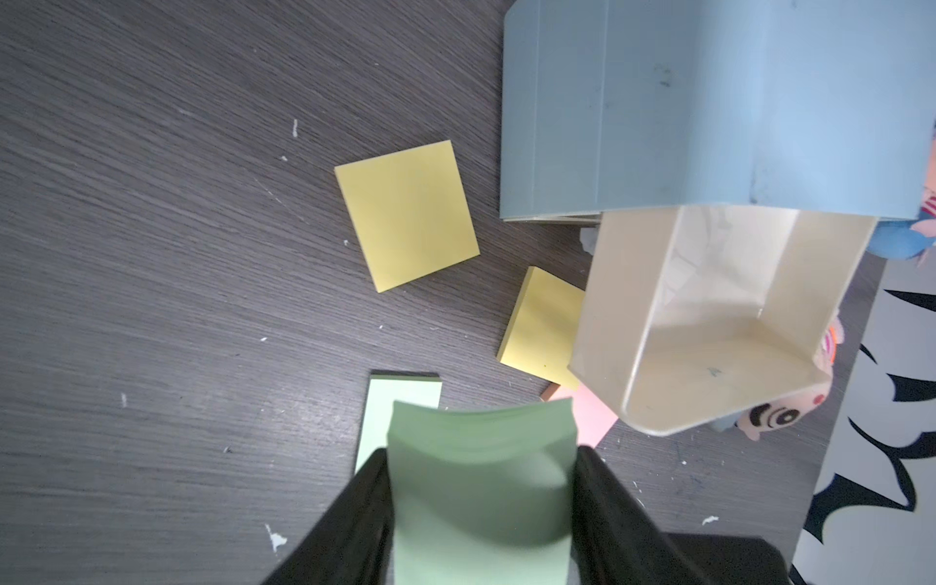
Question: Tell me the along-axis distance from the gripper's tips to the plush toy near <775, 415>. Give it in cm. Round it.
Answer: 16 cm

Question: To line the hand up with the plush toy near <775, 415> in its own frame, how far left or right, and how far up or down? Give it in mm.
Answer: Right 286 mm / down 160 mm

